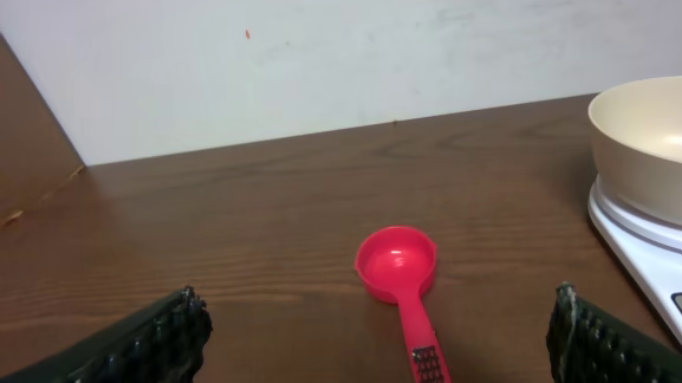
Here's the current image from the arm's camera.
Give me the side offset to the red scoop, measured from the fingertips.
Right: 1.2 cm.
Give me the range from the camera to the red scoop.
Around 32.5 cm.
